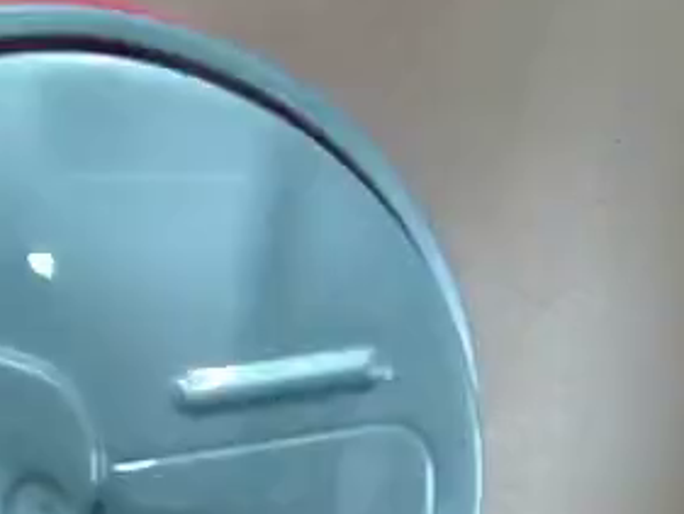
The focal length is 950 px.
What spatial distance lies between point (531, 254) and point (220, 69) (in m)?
0.29

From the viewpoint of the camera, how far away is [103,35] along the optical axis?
0.16 meters

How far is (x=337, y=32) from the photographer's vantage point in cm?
38.8

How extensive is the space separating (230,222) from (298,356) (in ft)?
0.09

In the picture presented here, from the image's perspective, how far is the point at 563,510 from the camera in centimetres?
45.5

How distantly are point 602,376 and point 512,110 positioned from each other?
0.14 metres

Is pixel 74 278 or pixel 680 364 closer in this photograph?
pixel 74 278

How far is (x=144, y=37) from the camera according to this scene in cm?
15.8

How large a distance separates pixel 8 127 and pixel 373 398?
80 millimetres

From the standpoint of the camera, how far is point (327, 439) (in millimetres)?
175

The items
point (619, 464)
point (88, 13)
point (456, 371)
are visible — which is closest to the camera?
point (88, 13)

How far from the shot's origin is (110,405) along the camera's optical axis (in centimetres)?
16.8

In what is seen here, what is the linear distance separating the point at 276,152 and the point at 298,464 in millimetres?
57

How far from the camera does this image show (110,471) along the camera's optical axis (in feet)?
0.55

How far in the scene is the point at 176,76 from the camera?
0.528 feet

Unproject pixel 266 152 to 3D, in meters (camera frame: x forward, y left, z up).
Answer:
(0.166, 0.013, 0.018)

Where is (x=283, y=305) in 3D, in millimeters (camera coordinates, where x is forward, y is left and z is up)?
(171, 11, -9)

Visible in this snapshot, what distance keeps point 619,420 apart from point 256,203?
341mm

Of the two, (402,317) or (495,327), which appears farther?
(495,327)

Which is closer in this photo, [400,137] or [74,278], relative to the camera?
[74,278]

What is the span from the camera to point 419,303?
17.4 cm

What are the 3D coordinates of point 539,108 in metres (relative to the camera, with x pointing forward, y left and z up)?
(0.426, -0.087, 0.066)

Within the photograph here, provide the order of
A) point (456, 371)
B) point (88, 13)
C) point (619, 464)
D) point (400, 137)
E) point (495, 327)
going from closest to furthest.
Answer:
point (88, 13) < point (456, 371) < point (400, 137) < point (495, 327) < point (619, 464)
